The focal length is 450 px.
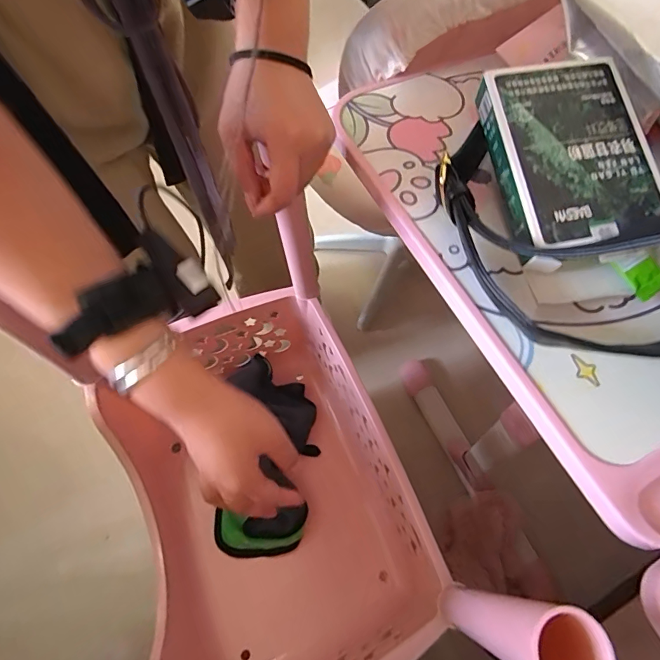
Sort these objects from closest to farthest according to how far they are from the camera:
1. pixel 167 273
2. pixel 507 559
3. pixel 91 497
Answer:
1. pixel 167 273
2. pixel 507 559
3. pixel 91 497

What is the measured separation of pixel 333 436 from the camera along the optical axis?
0.60 metres

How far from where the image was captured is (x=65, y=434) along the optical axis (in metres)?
1.32

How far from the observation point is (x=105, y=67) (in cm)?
38.4

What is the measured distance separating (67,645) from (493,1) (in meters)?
1.31

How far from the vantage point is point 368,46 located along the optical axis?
0.40m

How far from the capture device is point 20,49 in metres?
0.35

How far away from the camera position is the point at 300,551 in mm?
557

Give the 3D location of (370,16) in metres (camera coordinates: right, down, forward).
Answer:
(0.038, -0.285, 0.383)

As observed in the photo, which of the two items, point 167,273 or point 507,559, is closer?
point 167,273

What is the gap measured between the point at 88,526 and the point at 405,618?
0.99 m

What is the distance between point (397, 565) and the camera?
1.725ft

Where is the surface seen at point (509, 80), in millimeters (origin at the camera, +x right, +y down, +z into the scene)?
(131, -181, 298)

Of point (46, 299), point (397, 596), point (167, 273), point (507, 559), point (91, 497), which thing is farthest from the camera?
point (91, 497)

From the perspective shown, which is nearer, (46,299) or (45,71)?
(46,299)

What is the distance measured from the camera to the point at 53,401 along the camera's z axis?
53.25 inches

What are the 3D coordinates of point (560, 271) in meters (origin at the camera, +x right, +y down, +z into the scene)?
(0.163, -0.041, 0.294)

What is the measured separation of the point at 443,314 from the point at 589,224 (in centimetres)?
82.1

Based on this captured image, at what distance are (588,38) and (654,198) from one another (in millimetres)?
153

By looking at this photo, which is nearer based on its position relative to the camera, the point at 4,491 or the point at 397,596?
the point at 397,596

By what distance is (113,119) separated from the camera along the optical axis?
0.42m

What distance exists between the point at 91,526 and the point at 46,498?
129mm

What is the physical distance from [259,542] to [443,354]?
661 millimetres
